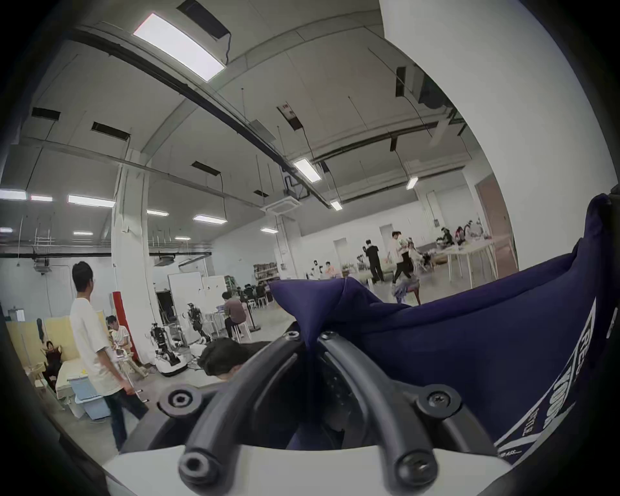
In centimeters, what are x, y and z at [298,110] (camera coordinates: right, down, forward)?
(-32.6, -373.9, 404.8)

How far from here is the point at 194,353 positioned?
2866 millimetres

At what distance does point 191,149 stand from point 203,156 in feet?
1.744

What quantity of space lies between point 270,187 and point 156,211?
5.199 m

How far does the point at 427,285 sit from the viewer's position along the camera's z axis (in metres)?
4.079

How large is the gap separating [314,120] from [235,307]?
544.7 cm

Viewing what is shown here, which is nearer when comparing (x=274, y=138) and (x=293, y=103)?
(x=293, y=103)

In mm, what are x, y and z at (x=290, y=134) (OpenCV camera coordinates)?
(-617, -3498, 4914)

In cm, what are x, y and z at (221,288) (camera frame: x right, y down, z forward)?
(-272.2, 123.3, 515.2)

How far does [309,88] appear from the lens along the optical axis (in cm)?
337.8

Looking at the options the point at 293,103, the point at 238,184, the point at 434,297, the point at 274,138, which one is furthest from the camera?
the point at 238,184

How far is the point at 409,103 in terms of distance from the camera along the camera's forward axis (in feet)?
13.017

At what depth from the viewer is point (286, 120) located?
432.6cm

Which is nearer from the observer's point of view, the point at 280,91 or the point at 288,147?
the point at 280,91

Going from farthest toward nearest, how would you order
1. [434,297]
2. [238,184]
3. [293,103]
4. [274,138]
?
[238,184] → [274,138] → [293,103] → [434,297]

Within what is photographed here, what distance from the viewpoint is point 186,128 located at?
128.21 inches

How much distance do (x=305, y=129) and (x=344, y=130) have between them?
4.131 feet

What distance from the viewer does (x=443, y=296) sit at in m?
2.986

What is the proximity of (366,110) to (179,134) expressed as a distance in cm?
523.4

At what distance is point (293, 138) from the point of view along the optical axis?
5118 millimetres

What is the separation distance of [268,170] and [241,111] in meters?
2.943

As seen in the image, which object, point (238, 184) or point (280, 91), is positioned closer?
point (280, 91)

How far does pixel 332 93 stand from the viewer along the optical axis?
3.630 m
